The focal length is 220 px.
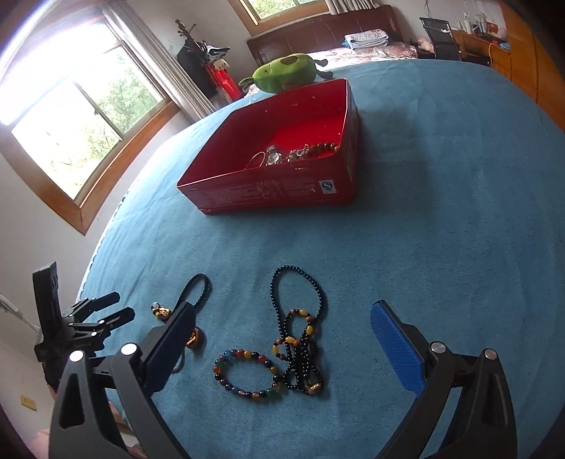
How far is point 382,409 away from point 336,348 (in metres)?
0.069

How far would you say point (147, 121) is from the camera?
1.459 m

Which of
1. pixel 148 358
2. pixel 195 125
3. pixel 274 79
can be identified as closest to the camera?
pixel 148 358

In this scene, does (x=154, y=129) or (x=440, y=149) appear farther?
(x=154, y=129)

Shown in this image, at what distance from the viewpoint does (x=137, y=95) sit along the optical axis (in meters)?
1.328

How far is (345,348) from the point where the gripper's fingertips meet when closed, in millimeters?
78

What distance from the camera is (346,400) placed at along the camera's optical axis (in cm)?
13.3

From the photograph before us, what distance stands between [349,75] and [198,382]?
0.697m

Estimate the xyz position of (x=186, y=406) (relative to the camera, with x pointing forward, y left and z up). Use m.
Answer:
(0.178, 0.111, -0.192)

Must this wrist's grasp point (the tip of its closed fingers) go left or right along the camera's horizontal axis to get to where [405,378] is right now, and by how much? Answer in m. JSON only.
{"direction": "right", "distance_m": 0.048}

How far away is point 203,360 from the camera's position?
20.4cm

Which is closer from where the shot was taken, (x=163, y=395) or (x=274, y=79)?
(x=163, y=395)

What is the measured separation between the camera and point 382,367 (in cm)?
13.6

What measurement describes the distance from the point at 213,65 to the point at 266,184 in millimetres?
2488

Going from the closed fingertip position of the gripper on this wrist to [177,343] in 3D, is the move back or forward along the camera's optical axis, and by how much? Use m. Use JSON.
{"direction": "back", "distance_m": 0.049}

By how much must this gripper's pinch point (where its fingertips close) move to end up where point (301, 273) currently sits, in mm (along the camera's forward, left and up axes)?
(82, -18, 4)

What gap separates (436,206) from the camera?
0.590 ft

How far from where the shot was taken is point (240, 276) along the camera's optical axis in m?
0.242

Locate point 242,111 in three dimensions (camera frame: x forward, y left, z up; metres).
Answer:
(0.386, 0.081, 0.266)

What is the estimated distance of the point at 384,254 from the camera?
0.184 m

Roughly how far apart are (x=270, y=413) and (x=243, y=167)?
14.40 inches

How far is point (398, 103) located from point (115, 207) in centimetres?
168.9

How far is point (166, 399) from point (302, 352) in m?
0.198

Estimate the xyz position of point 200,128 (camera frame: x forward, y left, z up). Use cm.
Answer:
(68.3, 30.1, 41.2)

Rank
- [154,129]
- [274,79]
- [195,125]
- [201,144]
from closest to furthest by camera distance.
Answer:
[274,79], [201,144], [195,125], [154,129]

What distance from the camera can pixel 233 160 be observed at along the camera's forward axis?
15.77 inches

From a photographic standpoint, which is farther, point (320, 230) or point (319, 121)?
point (319, 121)
